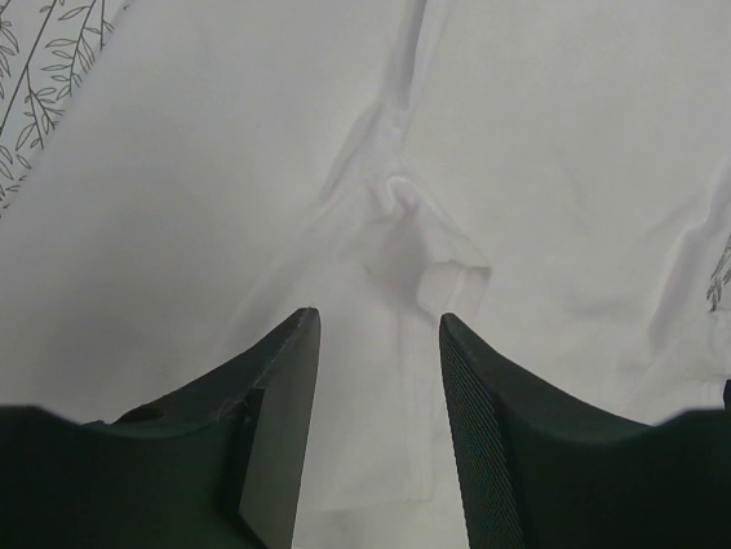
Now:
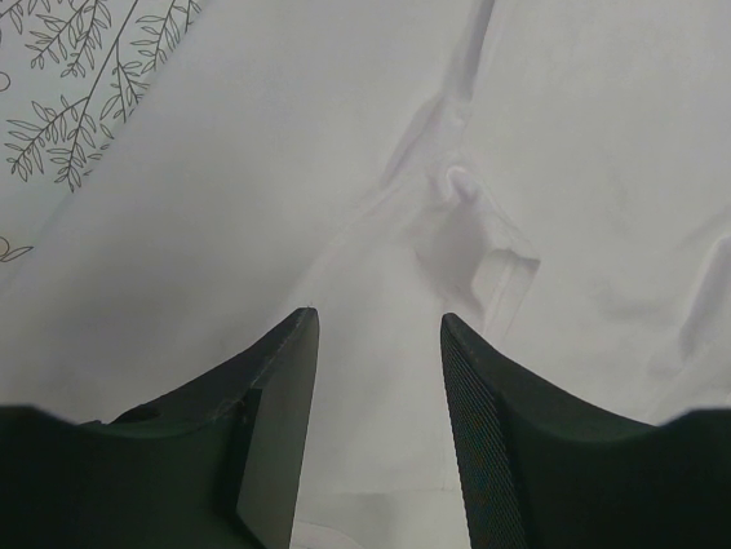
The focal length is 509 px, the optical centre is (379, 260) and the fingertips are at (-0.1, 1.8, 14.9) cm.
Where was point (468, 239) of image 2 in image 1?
[411, 252]
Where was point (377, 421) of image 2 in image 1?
[337, 438]
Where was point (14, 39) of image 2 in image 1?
out of view
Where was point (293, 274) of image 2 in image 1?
[236, 295]
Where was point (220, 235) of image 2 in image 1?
[155, 260]
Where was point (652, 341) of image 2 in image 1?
[621, 337]
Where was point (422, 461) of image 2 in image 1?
[387, 475]
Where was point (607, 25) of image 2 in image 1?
[552, 21]
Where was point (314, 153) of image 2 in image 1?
[248, 170]
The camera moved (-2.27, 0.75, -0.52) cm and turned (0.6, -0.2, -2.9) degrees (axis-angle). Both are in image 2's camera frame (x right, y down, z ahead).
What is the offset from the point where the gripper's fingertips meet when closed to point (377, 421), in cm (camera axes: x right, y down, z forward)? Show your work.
In image 1: (337, 438)
Lens distortion: small
With the camera's turn undone = (337, 438) rotated by (-0.6, 0.2, 2.9) degrees = (330, 442)
Shift in x = 330 - 377 = -47 px
Pixels from centre = 330 - 379 = -49 px
Depth = (focal length * move right - pixels from centre * move ahead) / shift = (509 * (-2.27) - (-49) * (-0.52)) / (-47) = (-1155.43 - 25.48) / (-47) = -1180.91 / (-47) = 25.1 cm
Right of the camera = (x - centre x) * depth / focal length = (377 - 379) * 25.1 / 509 = -0.1 cm
Down from the camera = (y - centre y) * depth / focal length = (421 - 260) * 25.1 / 509 = 7.9 cm
Offset = (right, down, depth) - fingertips = (-0.1, 7.9, 25.1) - (-0.1, 1.8, 14.9) = (0.0, 6.1, 10.2) cm
If I closed now, would that point be between the fingertips? no
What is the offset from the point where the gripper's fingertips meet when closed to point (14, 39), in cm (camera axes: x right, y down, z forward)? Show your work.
In image 1: out of view, so can't triangulate
Depth ≈ 16.1 cm
Right of the camera ≈ -11.7 cm
Down from the camera ≈ -7.1 cm
Offset = (right, down, depth) - fingertips = (-11.7, -7.1, 16.1) - (-0.1, 1.8, 14.9) = (-11.6, -8.9, 1.2) cm
If I closed now, would that point be between the fingertips? no
